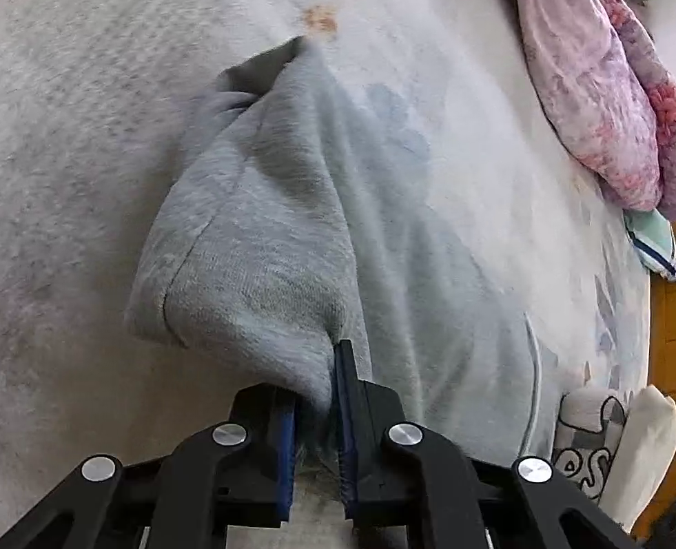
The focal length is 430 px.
Please report the distance between the lens and the spot at pixel column 3, row 337. No need to be exact. 14 centimetres
Where along the depth axis is the spot at pixel column 630, row 11, counting from the camera? No need to be exact. 70 centimetres
I'd like to know which is nearer the camera: the soft grey sweatshirt at column 288, row 229 or the spot at pixel column 310, row 365. the spot at pixel column 310, row 365
Compute the norm of the vector from the spot at pixel column 3, row 337 to the soft grey sweatshirt at column 288, row 229. No need to be exact. 14 centimetres
How far into the scene is the spot at pixel column 628, row 310, counting from the camera? No need to be exact. 93 centimetres
